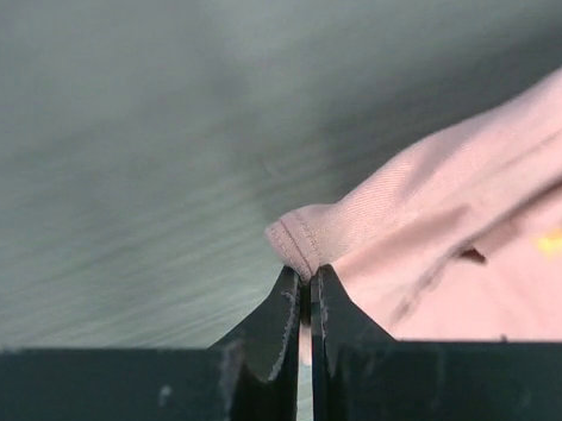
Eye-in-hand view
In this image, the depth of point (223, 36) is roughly 30.7 cm.
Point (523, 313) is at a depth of 30.7 cm.
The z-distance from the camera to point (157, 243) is 32.7 cm.
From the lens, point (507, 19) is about 29.7 cm away.
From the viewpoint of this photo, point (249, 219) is 32.2 cm away.
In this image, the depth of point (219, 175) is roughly 31.9 cm.
